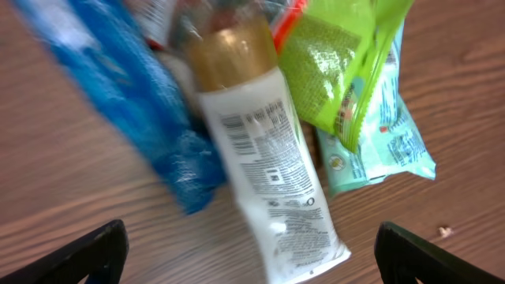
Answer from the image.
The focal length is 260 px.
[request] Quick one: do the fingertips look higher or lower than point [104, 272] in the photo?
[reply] In the photo, the fingertips appear higher than point [104, 272].
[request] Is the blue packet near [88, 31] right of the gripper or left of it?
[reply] I'm going with left.
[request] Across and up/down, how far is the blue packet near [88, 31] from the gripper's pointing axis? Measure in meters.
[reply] Go 0.090 m to the left and 0.068 m up.
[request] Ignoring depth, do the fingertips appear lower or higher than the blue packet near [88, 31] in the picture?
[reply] In the picture, the fingertips appear lower than the blue packet near [88, 31].
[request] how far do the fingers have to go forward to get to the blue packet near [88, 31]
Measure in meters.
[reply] Approx. 0.081 m.
